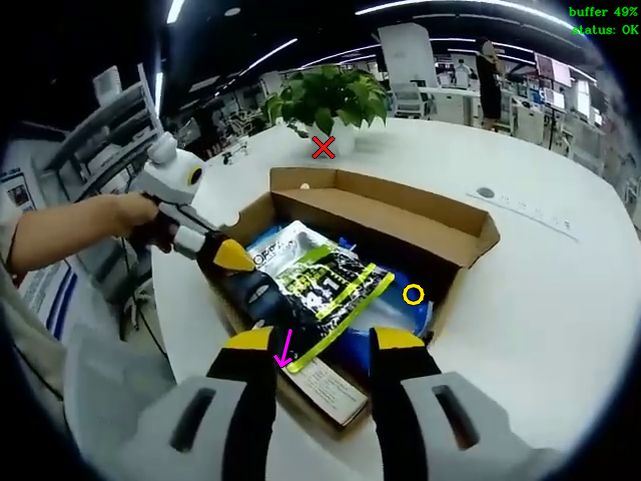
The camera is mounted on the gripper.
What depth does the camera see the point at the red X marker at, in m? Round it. 0.62 meters.
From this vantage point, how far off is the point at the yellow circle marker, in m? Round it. 0.17 meters.
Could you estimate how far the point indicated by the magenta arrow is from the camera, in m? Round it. 0.14 meters.
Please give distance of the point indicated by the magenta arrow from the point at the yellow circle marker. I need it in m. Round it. 0.13 meters.
